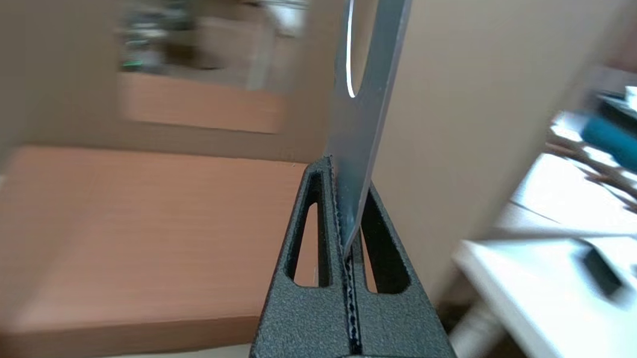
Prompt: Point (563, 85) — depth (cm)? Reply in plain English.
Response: Roughly 46.8 cm from the viewpoint.

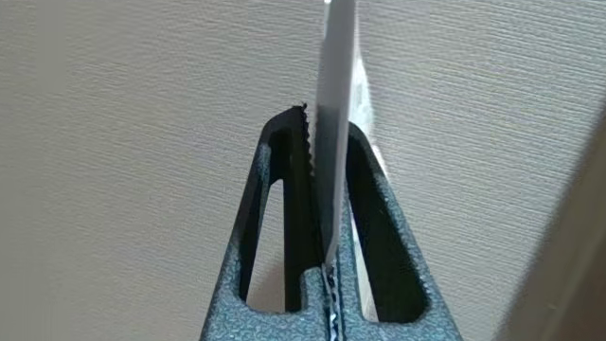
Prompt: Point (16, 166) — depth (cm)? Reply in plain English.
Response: Roughly 21.0 cm from the viewpoint.

